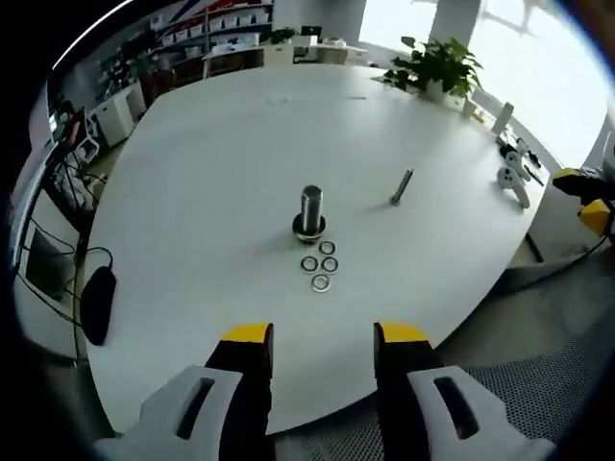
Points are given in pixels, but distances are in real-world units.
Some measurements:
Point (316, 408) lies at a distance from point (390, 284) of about 15.0 centimeters.
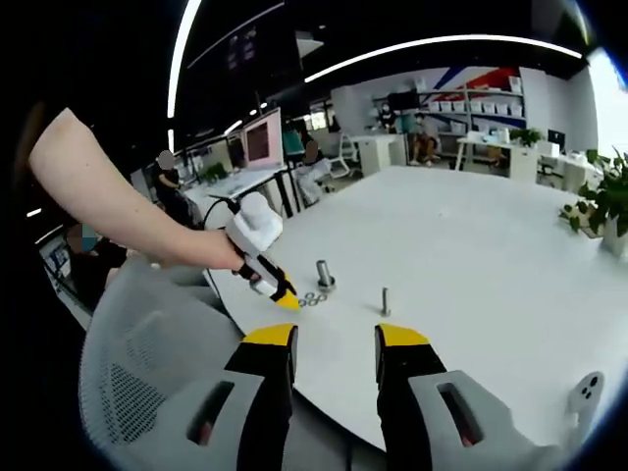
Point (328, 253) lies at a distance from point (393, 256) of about 16.5 centimeters.
